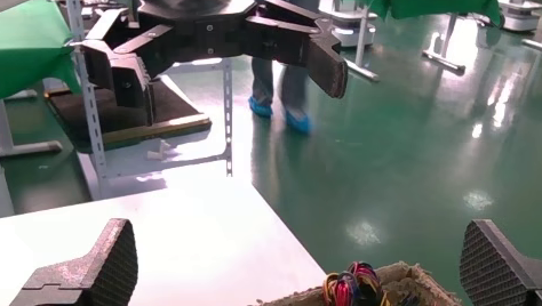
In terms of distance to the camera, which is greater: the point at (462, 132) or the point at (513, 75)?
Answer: The point at (513, 75)
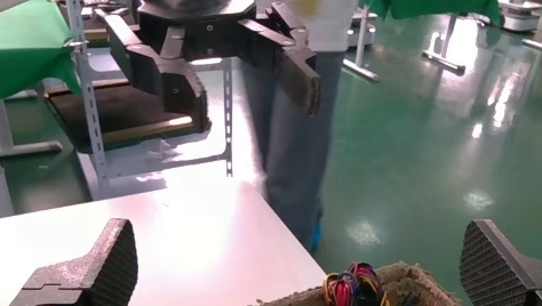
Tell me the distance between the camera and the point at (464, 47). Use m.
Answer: 4.45 meters
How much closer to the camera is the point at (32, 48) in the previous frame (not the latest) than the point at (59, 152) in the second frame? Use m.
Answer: 0.95 meters
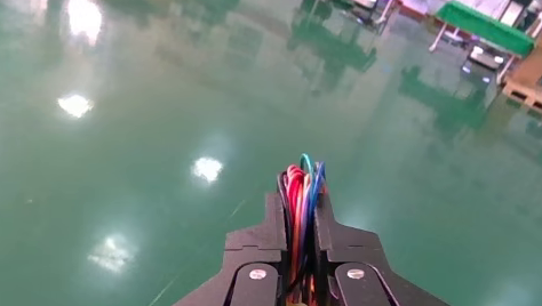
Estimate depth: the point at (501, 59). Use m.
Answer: 6.11 meters
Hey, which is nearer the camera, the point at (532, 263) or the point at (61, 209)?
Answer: The point at (61, 209)
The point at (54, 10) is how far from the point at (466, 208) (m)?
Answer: 2.65 meters
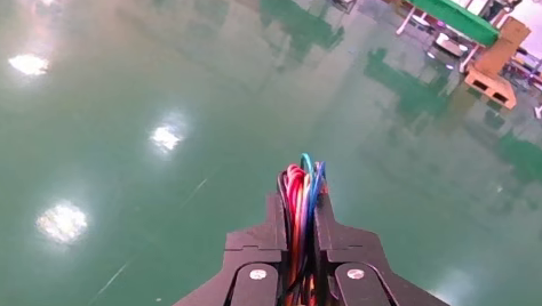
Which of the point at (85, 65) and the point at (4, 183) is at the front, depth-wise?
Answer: The point at (4, 183)
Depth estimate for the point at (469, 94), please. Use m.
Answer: 5.20 meters
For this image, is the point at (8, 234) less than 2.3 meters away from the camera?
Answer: Yes
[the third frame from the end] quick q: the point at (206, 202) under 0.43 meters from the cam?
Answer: No
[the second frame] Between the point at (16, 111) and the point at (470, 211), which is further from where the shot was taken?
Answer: The point at (16, 111)
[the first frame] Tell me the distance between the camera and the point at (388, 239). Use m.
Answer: 1.99 meters
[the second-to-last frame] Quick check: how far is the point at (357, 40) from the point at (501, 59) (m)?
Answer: 2.21 meters
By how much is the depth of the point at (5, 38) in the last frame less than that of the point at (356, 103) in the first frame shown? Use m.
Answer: 1.05 meters
